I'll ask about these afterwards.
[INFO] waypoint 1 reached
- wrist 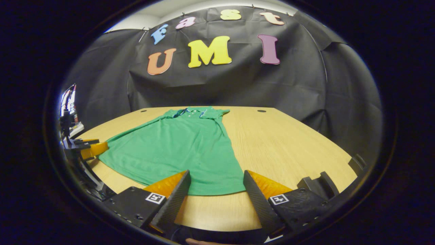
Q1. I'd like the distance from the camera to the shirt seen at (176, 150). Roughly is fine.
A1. ~10 inches

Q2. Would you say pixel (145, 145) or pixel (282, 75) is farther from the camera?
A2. pixel (282, 75)

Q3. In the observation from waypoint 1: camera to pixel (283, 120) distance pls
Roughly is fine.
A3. ~18 inches

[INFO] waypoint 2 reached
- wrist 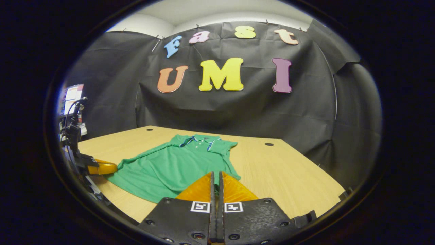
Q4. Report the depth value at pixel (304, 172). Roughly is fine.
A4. ~11 inches

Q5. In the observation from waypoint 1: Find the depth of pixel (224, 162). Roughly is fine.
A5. ~8 inches

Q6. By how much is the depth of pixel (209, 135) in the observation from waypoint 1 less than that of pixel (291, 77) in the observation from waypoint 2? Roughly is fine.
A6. 10 inches

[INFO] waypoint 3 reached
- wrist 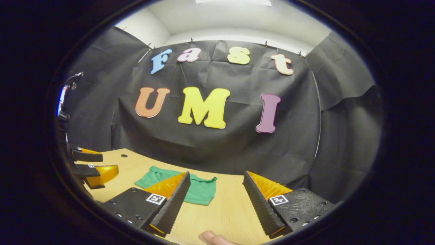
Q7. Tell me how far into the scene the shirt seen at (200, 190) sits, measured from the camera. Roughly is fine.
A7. ~17 inches

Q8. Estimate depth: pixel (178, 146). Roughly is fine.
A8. ~28 inches

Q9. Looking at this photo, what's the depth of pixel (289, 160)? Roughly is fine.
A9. ~25 inches

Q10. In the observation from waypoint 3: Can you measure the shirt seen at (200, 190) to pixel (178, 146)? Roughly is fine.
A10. ~15 inches

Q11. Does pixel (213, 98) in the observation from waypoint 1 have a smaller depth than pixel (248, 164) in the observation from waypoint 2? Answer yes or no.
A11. no

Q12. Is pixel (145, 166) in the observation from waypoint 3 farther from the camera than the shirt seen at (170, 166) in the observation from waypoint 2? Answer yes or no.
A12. yes

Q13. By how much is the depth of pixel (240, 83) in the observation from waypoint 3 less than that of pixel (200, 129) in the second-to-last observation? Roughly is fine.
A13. 4 inches

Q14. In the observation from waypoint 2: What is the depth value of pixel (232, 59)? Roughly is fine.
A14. ~27 inches

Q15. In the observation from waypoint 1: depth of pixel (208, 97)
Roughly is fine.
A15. ~31 inches

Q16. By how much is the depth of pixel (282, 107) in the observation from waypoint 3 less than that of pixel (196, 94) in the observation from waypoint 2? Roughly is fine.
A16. 5 inches

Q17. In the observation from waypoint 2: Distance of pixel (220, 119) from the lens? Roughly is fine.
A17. ~31 inches

